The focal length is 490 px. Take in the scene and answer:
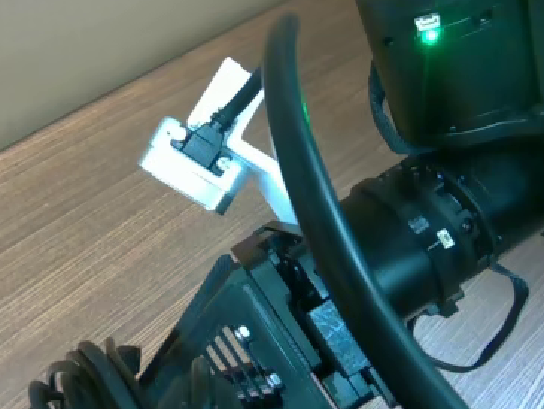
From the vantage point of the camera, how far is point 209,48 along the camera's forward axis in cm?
61.2

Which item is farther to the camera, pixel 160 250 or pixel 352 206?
pixel 160 250

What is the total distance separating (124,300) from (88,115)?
21.8 cm

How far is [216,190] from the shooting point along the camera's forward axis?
0.182 metres

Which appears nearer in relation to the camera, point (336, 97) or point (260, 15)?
point (336, 97)

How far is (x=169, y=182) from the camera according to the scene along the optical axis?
18.2cm

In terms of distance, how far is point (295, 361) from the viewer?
0.171 metres

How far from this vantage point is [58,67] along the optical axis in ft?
1.510

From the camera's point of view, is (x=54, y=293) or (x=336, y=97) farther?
(x=336, y=97)

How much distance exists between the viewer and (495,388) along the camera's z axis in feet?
1.486

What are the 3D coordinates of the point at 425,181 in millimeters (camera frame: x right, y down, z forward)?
(56, -8, 189)

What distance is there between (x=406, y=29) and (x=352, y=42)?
1.838ft

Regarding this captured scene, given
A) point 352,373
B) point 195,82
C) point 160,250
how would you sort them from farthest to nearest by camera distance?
point 195,82
point 160,250
point 352,373

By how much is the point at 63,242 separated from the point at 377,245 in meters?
0.329

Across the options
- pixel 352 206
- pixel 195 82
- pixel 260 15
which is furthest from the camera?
pixel 260 15

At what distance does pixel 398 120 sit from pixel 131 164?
0.356 meters

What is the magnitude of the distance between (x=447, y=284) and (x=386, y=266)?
0.081 feet

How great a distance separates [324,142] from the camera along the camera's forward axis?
0.570 metres

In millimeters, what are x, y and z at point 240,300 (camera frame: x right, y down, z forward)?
(-11, 34, 169)

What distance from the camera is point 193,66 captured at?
0.586 metres

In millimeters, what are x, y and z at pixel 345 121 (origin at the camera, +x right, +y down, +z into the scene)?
(84, -98, 597)

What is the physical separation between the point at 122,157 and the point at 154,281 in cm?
14.2

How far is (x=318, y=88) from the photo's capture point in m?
0.618
